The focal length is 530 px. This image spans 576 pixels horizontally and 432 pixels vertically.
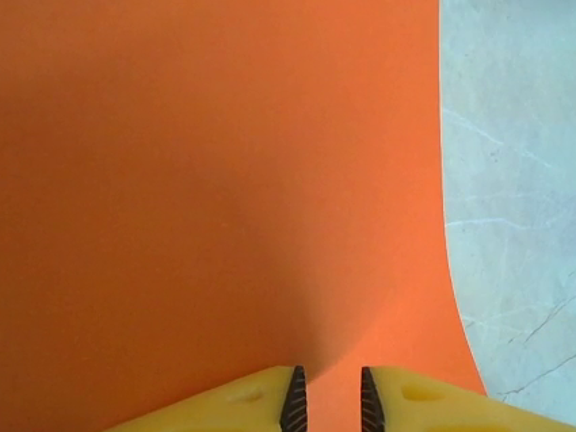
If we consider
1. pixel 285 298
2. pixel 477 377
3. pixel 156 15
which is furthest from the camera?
pixel 477 377

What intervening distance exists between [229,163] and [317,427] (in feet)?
0.183

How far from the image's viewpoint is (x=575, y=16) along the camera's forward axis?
0.131 metres

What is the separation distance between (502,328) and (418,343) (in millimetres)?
38

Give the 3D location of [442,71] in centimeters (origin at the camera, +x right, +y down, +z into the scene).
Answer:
(3.1, -2.9, 10.3)

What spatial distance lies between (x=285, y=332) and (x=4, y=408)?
4.1 cm

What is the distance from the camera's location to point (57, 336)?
6.5 cm

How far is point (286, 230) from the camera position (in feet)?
0.279

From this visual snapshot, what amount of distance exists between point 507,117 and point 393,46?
45 mm

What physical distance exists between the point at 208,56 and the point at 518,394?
5.42 inches

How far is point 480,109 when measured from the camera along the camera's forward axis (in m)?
0.113

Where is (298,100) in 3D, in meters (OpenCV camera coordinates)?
(0.002, -0.018, 0.081)

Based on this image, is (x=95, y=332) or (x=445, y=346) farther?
(x=445, y=346)

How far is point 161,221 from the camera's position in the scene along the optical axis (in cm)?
7.1

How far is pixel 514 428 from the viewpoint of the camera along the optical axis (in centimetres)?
6.6

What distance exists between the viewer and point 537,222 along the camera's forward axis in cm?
14.0

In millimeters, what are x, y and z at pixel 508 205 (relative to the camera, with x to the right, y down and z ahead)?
(55, -3, 129)

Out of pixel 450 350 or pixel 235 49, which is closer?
pixel 235 49

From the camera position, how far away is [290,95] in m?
0.080

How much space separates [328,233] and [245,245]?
0.017 metres

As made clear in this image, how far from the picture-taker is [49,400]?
6.7 cm

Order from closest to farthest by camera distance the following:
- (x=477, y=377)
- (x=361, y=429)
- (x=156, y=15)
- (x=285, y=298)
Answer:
(x=156, y=15)
(x=285, y=298)
(x=361, y=429)
(x=477, y=377)

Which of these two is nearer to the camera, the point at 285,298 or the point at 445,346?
the point at 285,298
